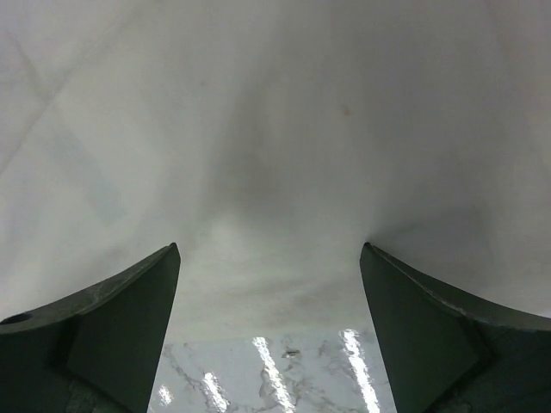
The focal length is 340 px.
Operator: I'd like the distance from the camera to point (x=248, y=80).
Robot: 13.9 centimetres
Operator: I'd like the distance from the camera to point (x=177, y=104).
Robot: 15.6 centimetres
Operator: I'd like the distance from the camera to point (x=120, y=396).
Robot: 9.4 centimetres
